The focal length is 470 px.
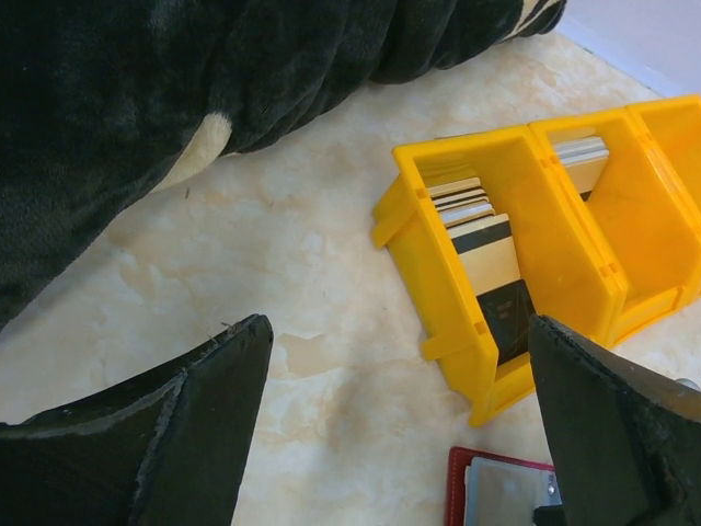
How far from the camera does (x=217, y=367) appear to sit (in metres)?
0.108

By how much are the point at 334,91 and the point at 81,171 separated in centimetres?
17.5

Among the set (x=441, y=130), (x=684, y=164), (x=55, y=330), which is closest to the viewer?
(x=55, y=330)

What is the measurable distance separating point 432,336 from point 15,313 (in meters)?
0.235

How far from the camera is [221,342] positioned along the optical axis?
0.120 meters

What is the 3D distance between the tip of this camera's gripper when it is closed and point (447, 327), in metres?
0.162

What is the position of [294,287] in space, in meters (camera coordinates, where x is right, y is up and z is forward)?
(-0.037, -0.017, 0.325)

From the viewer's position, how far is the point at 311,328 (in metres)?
0.318

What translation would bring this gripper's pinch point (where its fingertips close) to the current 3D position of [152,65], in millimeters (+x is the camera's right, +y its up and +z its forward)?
(-94, 99, 49)

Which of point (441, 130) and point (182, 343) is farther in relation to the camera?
point (441, 130)

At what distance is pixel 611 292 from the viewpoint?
30.1 cm

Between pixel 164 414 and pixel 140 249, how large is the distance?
0.244 metres

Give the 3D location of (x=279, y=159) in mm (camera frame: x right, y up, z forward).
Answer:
(-51, 77, 359)

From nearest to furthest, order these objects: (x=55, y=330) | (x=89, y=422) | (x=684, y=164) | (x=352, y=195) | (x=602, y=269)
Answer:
(x=89, y=422), (x=55, y=330), (x=602, y=269), (x=352, y=195), (x=684, y=164)

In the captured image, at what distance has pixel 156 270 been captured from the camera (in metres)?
0.305

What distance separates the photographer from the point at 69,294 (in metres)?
0.287

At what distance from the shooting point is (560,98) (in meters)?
0.487

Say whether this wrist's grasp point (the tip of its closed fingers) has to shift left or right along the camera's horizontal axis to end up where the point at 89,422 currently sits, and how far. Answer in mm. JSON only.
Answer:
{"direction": "left", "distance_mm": 53}

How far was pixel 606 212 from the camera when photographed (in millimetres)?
418

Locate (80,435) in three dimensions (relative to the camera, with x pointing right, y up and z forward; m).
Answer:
(-0.035, -0.022, 0.064)

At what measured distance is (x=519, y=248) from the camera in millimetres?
364

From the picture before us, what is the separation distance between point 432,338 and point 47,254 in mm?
218

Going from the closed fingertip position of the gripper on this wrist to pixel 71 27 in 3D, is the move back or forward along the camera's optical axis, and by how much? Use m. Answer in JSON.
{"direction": "forward", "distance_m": 0.021}

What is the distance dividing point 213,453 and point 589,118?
380mm

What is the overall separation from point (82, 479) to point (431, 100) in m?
0.419

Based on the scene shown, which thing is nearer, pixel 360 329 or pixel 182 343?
pixel 182 343
